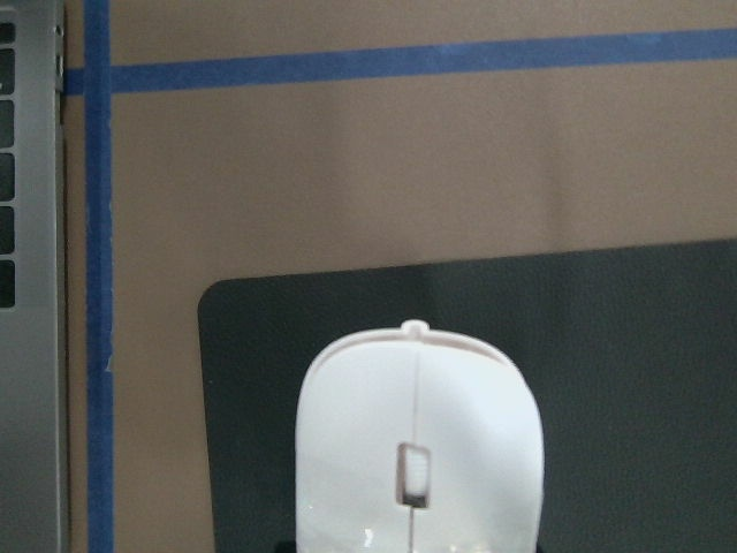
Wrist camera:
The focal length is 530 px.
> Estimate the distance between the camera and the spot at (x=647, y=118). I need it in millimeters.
About 175 mm
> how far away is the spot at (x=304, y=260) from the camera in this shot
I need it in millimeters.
About 184 mm
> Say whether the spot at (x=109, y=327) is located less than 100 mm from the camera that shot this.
No
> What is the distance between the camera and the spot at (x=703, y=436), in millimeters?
About 171 mm
